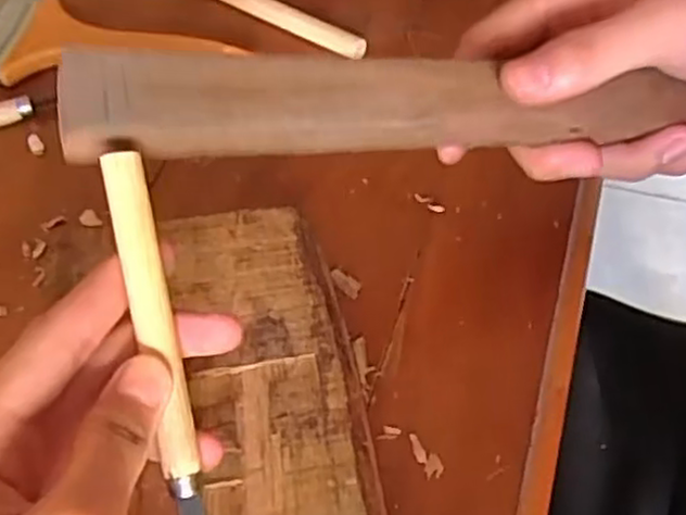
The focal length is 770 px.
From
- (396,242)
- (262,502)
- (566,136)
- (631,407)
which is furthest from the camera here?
(631,407)

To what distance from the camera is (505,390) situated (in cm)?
31.2

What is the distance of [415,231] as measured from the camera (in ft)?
1.186

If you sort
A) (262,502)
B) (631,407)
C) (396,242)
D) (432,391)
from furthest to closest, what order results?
1. (631,407)
2. (396,242)
3. (432,391)
4. (262,502)

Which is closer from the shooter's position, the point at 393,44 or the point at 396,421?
the point at 396,421

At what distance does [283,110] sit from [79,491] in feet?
0.416

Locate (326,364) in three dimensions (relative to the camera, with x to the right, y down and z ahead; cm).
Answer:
(-0.6, 3.9, 27.8)

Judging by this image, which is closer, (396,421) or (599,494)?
(396,421)

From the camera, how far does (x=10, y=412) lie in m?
0.206

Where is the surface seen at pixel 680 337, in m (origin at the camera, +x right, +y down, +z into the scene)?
(0.202, 0.048, 0.448)

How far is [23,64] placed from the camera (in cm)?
41.8

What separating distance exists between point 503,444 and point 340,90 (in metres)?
0.151

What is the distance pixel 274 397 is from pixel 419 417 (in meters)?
0.067

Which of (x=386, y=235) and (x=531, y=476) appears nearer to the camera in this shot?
(x=531, y=476)

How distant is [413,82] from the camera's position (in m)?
0.261

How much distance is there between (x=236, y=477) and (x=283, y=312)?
6.4cm

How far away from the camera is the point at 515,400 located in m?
0.310

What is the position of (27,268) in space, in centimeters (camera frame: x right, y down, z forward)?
(-14.0, 0.5, 35.6)

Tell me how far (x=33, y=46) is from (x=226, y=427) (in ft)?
0.840

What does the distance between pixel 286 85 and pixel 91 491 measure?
134mm

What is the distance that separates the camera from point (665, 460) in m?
0.368

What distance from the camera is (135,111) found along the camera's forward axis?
0.241m

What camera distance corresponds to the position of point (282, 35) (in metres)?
0.442
